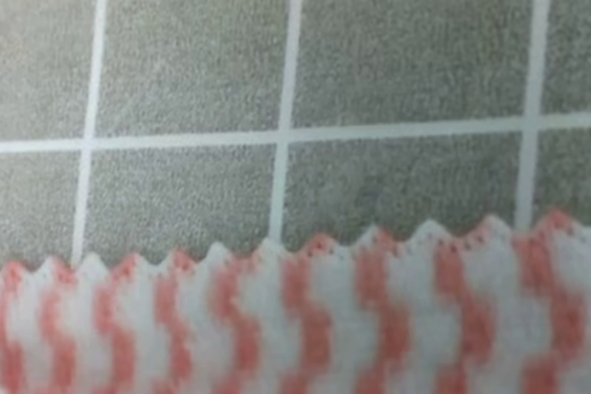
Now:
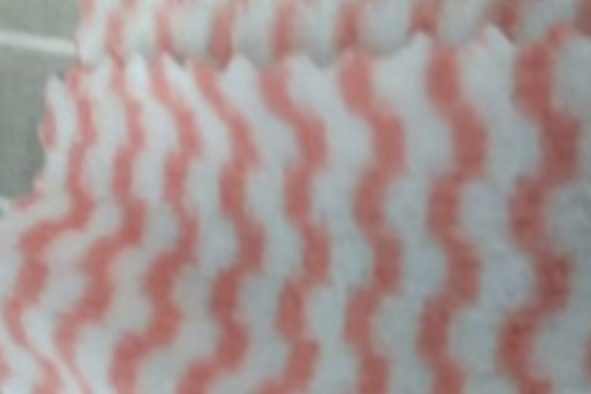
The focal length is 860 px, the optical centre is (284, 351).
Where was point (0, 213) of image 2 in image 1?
out of view
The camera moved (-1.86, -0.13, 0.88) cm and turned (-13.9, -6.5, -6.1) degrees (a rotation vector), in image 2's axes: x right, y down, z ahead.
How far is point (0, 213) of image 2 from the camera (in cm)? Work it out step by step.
Match in image 1: out of view, so can't triangulate
Depth ≈ 21.7 cm
